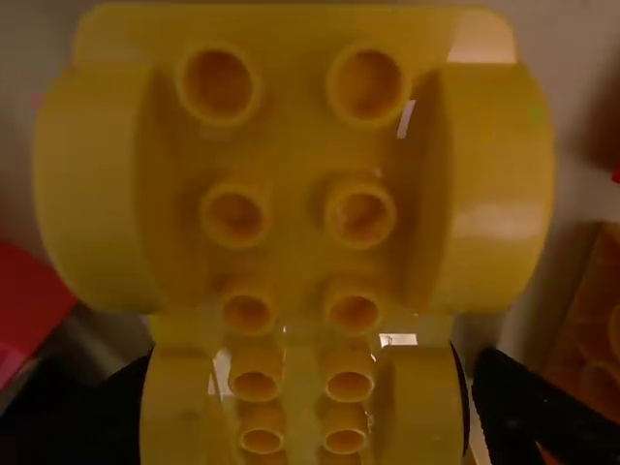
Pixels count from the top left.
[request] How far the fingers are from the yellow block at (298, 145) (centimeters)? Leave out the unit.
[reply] 6.3
